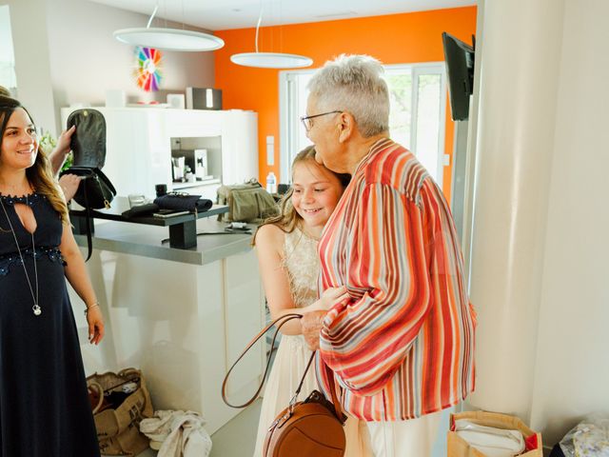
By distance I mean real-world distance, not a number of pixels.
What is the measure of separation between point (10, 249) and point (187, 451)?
1.12 m

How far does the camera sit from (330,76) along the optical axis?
106 cm

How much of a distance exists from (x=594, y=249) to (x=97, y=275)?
2249 mm

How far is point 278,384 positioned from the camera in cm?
147

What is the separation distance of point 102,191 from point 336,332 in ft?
5.52

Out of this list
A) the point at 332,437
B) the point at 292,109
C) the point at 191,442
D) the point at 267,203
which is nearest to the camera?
the point at 332,437

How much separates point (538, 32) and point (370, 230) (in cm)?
113

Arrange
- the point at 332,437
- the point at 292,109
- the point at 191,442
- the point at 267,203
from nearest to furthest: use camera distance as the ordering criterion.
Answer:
the point at 332,437
the point at 191,442
the point at 267,203
the point at 292,109

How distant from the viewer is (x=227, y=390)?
2480 mm

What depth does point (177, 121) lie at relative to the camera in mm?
5770

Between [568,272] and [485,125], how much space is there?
2.14 feet

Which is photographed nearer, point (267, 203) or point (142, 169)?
point (267, 203)

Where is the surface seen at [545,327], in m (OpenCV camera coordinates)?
(0.94, 0.38, 1.95)

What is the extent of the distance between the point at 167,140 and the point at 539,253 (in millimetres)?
4674

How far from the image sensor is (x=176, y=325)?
2346mm

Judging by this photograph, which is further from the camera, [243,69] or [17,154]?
[243,69]

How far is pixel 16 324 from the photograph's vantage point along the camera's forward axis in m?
1.67

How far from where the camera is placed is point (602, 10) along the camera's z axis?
67.2 inches

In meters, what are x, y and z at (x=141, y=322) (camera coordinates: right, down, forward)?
(-0.81, 0.47, 2.47)

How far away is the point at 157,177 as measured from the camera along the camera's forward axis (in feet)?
18.3

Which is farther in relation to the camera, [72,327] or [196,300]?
[196,300]

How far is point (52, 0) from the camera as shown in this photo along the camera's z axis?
4.93 m

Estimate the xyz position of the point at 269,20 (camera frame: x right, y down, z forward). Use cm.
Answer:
(-44, -266, 638)
